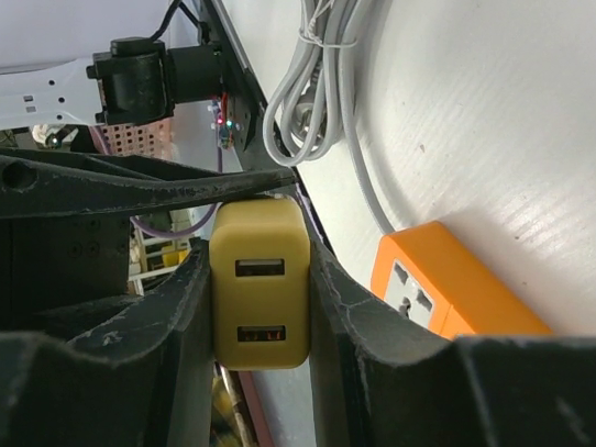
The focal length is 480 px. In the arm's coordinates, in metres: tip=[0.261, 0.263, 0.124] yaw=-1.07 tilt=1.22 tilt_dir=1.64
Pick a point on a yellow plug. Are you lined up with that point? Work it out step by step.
Yellow plug: at (261, 248)
Going straight down, the gripper lands at: (537, 184)
Error right in the picture ≈ 0.024 m, after correcting for the viewing angle (in raw pixels, the point is left of the landing spot)
Error up in the picture ≈ 0.017 m, after correcting for the viewing angle (in raw pixels, the point is below the landing spot)
Picture right, in the arm's axes = (cos(yaw), sin(yaw)) = (cos(-1.07), sin(-1.07)) = (0.480, -0.877)
Picture up, in the arm's axes = (-sin(yaw), cos(yaw)) = (0.877, 0.480)
Move = error right × picture right + error up × picture up = 0.024 × (0.480, -0.877) + 0.017 × (0.877, 0.480) = (0.026, -0.013) m
Target = tip + move = (0.261, 0.263) + (0.026, -0.013) = (0.287, 0.250) m
Distance to move = √(0.026² + (-0.013)²) = 0.029 m
Lined up (within 0.02 m)? 0.029 ≥ 0.02, so no
